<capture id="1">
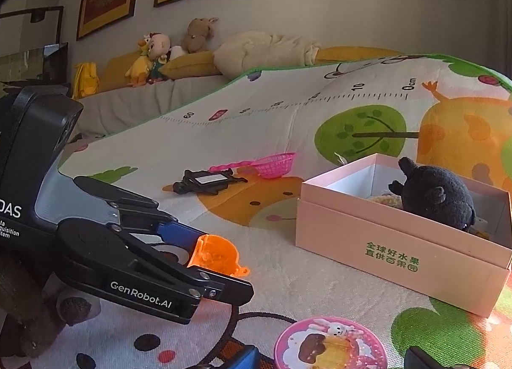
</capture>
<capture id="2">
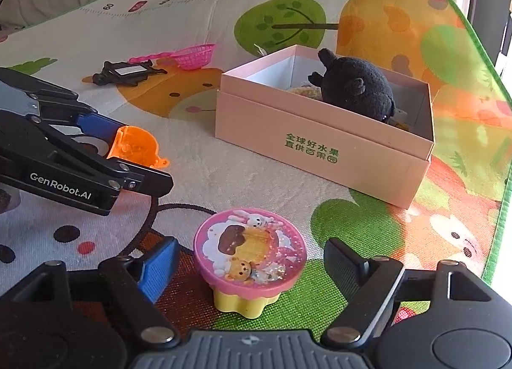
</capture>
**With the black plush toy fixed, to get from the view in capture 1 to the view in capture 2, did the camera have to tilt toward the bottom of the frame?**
yes

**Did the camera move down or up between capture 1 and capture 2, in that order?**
down

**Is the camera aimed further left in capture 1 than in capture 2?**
yes

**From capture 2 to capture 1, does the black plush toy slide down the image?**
yes

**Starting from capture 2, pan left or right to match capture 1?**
left

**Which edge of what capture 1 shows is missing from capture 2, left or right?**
left

